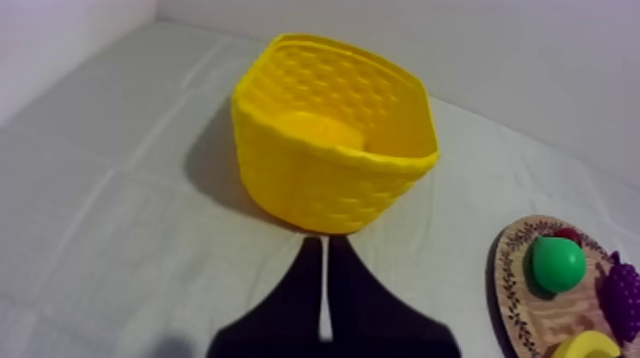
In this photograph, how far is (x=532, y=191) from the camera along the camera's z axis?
21.68 inches

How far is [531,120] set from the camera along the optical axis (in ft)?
2.260

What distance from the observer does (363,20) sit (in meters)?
0.631

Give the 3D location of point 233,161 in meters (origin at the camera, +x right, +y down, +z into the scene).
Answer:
(-0.102, -0.024, 0.431)

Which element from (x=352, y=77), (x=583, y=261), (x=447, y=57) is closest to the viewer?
(x=583, y=261)

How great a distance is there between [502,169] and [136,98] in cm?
59.5

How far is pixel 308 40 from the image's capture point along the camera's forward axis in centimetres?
43.9

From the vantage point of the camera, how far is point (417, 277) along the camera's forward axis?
0.363 meters

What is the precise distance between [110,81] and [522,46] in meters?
0.735

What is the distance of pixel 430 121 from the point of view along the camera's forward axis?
376 millimetres

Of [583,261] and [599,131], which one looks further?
[599,131]

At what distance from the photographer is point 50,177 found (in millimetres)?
336

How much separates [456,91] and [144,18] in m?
0.643

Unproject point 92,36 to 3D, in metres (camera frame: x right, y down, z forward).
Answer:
(-0.382, -0.245, 0.499)

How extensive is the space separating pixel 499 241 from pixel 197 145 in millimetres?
393

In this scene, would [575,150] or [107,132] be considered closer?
[107,132]

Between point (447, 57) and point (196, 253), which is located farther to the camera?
point (447, 57)

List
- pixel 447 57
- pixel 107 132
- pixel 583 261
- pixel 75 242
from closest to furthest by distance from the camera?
pixel 75 242 → pixel 583 261 → pixel 107 132 → pixel 447 57

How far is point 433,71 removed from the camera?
669mm

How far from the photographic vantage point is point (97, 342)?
230 mm

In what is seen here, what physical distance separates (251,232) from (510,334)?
0.279 metres

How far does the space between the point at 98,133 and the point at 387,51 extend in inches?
20.27

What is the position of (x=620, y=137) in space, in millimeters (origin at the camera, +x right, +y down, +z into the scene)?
(720, -106, 660)
